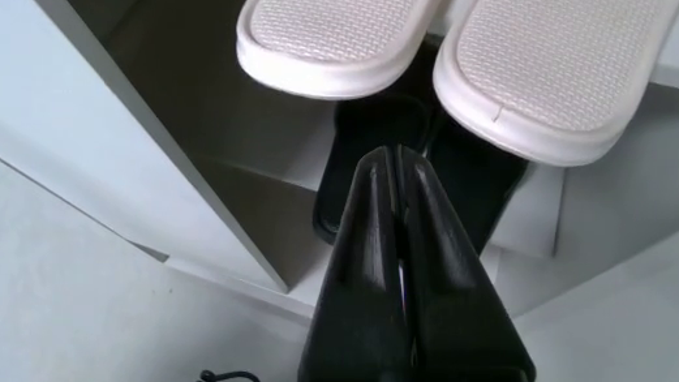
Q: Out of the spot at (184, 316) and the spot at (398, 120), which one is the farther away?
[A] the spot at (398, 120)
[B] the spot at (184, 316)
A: B
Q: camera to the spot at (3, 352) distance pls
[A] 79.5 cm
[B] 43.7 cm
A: A
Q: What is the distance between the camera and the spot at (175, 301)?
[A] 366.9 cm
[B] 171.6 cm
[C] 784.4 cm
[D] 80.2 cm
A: D
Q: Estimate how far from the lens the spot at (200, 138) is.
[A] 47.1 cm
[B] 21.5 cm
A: A
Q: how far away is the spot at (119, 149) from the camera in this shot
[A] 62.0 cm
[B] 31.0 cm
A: B
